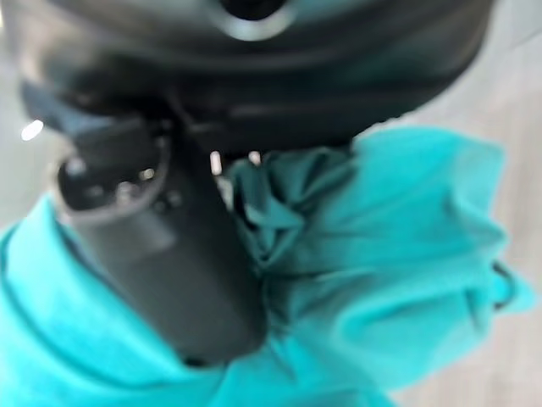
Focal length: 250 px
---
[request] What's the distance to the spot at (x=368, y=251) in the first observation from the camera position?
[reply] 10.9 cm.
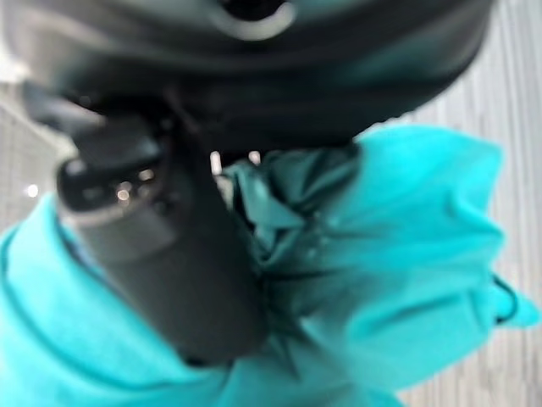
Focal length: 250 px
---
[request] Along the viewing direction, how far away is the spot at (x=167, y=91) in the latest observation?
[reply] 6.3 cm.
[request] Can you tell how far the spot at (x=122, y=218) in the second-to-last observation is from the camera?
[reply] 6.3 cm.
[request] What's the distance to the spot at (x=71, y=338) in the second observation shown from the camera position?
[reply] 9.6 cm.
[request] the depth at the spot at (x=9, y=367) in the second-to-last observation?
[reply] 8.8 cm.
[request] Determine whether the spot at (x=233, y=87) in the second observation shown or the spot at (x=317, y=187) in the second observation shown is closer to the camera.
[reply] The spot at (x=233, y=87) in the second observation shown.
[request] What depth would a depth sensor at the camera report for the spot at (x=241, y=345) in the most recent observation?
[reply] 11.4 cm.
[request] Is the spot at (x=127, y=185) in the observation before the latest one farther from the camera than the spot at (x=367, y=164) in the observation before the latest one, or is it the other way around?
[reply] The spot at (x=367, y=164) in the observation before the latest one.
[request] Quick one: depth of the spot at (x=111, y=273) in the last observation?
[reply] 8.1 cm.
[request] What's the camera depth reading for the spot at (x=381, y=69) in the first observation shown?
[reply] 6.7 cm.
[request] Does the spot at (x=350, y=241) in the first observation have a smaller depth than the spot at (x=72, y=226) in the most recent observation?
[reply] Nope.
